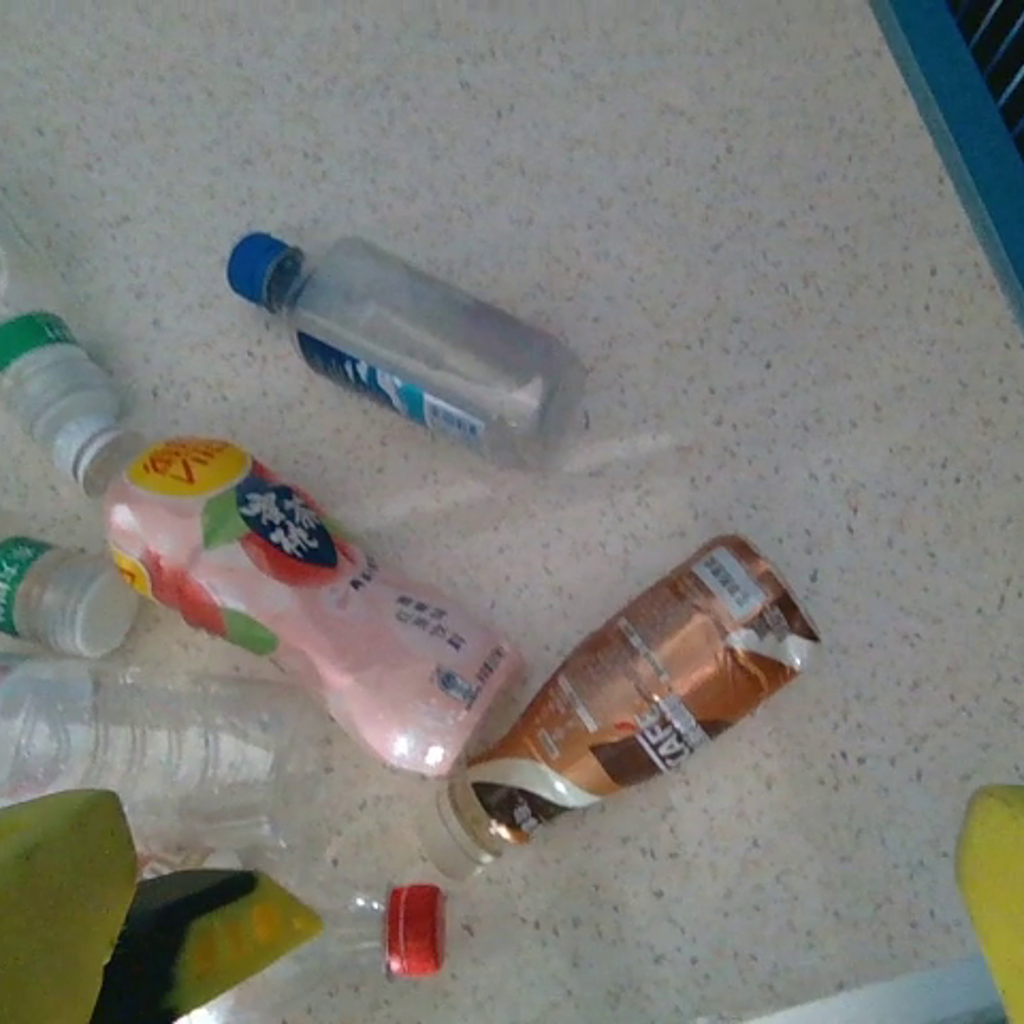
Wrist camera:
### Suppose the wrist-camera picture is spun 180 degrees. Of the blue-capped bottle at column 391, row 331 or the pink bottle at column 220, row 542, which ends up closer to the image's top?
the pink bottle

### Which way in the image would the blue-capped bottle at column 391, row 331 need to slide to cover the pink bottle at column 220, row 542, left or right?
left

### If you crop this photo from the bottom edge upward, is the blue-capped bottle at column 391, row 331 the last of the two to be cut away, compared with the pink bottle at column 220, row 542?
yes

